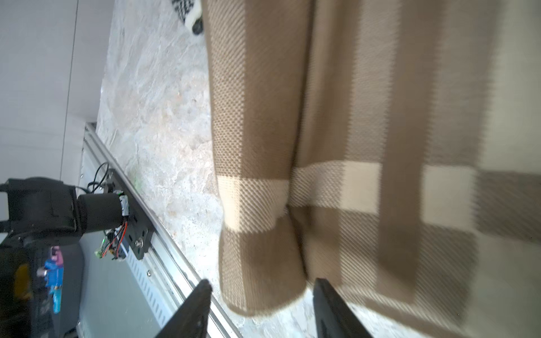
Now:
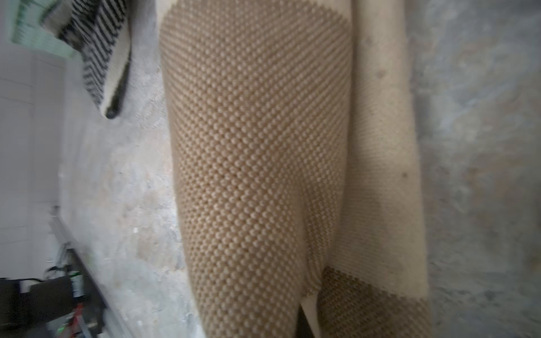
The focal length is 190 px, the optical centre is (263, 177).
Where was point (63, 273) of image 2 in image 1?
[105, 190]
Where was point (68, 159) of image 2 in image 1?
[114, 74]
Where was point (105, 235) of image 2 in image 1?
[162, 162]
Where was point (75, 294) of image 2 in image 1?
[122, 212]
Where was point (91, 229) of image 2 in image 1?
[143, 153]
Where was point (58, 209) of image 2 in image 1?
[94, 127]
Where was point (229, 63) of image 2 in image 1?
out of view
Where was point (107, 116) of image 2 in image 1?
[193, 29]
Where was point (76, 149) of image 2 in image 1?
[128, 64]
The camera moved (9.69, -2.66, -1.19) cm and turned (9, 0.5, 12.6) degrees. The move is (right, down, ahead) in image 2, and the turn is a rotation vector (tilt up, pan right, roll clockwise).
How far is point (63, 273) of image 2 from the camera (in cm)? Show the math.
In image 1: (105, 190)
Lens distortion: small, but non-square pixels can throw off triangulation
Depth by eye ~ 37.5 cm
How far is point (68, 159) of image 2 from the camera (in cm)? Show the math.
In image 1: (114, 74)
Lens distortion: small, but non-square pixels can throw off triangulation
Depth by eye ~ 43.4 cm
